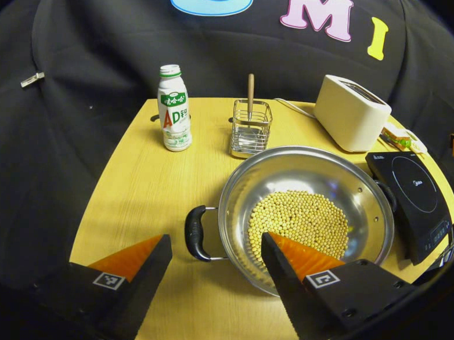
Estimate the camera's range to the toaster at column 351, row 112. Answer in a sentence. Looking through the camera, the toaster at column 351, row 112 is about 355 mm away.
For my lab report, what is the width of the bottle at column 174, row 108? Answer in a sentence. From the image, the width of the bottle at column 174, row 108 is estimated at 58 mm.
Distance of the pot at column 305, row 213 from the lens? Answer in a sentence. The pot at column 305, row 213 lies at roughly 268 mm from the camera.
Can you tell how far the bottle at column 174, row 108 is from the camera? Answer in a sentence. Relative to the camera, the bottle at column 174, row 108 sits at a depth of 329 mm.
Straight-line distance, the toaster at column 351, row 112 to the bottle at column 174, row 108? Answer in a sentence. The segment joining the toaster at column 351, row 112 and the bottle at column 174, row 108 has a length of 415 mm.
